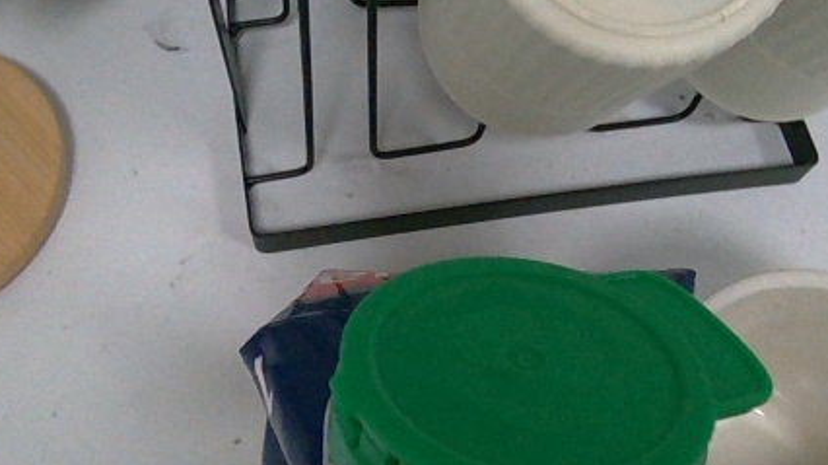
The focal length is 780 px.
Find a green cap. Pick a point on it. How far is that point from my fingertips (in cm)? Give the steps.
Where the fingertips would meet: at (442, 440), depth ~ 10.2 cm
Green cap: at (527, 409), depth ~ 6.3 cm
Ahead = object depth - fingertip depth = 6.3 - 10.2 = -3.9 cm
Right of the fingertips ~ 0.4 cm
Down from the fingertips ~ -1.1 cm
Total distance = sqrt(ahead**2 + right**2 + down**2) = sqrt((-3.9)**2 + 0.4**2 + (-1.1)**2) = 4.1 cm
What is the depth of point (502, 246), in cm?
29.8
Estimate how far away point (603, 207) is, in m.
0.31
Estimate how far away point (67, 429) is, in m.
0.27
